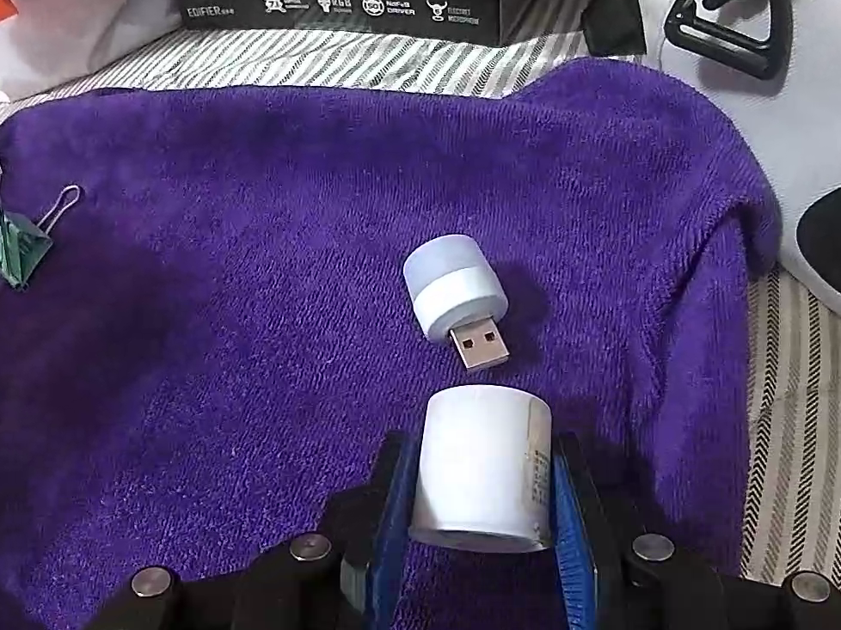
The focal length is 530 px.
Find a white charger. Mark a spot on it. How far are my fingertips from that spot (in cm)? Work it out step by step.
Where the fingertips would meet: pixel (487, 458), depth ≈ 12.9 cm
White charger: pixel (459, 299), depth ≈ 12.7 cm
Forward = object depth - fingertip depth = 12.7 - 12.9 = -0.2 cm
Right of the fingertips ≈ -0.7 cm
Down from the fingertips ≈ -4.0 cm
Total distance = sqrt(forward^2 + right^2 + down^2) = sqrt((-0.2)^2 + (-0.7)^2 + (-4.0)^2) = 4.1 cm
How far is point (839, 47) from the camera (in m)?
0.09
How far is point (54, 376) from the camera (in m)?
0.14
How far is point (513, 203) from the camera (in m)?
0.15
